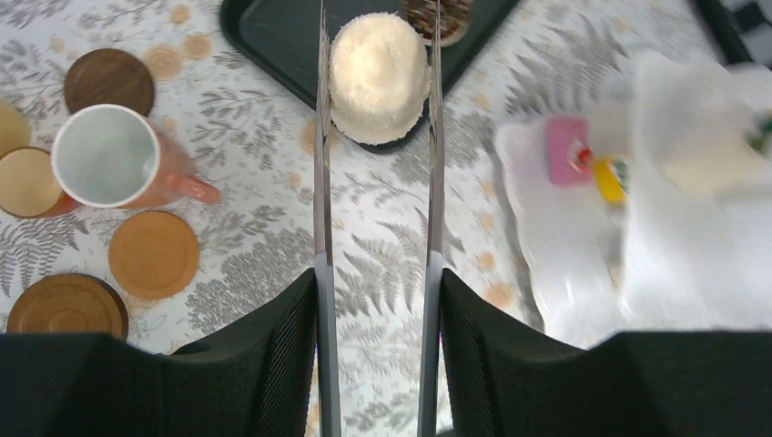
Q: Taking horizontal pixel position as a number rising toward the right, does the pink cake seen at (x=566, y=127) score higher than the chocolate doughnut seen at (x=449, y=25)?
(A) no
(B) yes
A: (B)
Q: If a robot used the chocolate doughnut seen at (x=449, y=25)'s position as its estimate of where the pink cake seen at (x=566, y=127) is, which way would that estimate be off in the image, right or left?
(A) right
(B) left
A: (B)
